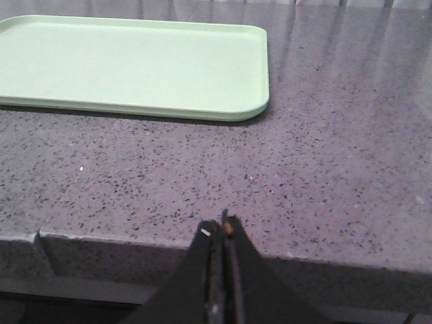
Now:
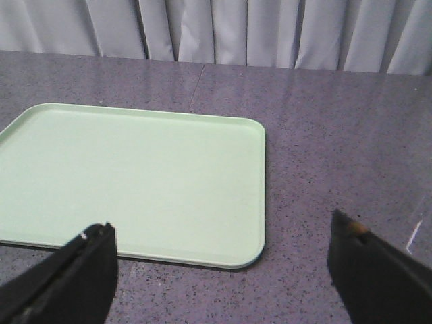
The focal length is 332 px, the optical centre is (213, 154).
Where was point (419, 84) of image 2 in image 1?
[426, 14]
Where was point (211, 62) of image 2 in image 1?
[207, 1]
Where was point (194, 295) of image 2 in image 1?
[187, 142]
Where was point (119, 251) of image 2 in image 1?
[100, 104]
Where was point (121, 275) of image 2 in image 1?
[101, 127]
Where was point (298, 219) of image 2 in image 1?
[305, 92]
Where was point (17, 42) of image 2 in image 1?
out of view
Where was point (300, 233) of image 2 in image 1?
[308, 101]
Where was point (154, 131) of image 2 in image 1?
[146, 35]
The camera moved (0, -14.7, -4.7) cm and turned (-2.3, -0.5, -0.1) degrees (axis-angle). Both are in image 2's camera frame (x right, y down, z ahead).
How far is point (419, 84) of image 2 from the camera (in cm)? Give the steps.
Same point in image 1: (426, 14)
Lens distortion: small
Corrected for the turn = (426, 14) rotated by (2.3, 0.5, 0.1) degrees = (434, -2)
Disparity in y = -2 - 84 = -86 px
Pixels from centre = -2 - 154 = -156 px
Depth = (focal length · move down - pixels from centre · move ahead) / disparity = (332 · (-14.7) - (-156) · (-4.7)) / (-86) = (-4880.4 - 733.2) / (-86) = -5613.6 / (-86) = 65.3 cm
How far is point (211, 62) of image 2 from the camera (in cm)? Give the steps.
Same point in image 1: (207, 1)
Lens distortion: small
Corrected for the turn = (207, 1) rotated by (2.3, 0.5, 0.1) degrees = (210, -15)
Disparity in y = -15 - 62 = -77 px
Pixels from centre = -15 - 154 = -169 px
Depth = (focal length · move down - pixels from centre · move ahead) / disparity = (332 · (-14.7) - (-169) · (-4.7)) / (-77) = (-4880.4 - 794.3) / (-77) = -5674.7 / (-77) = 73.7 cm
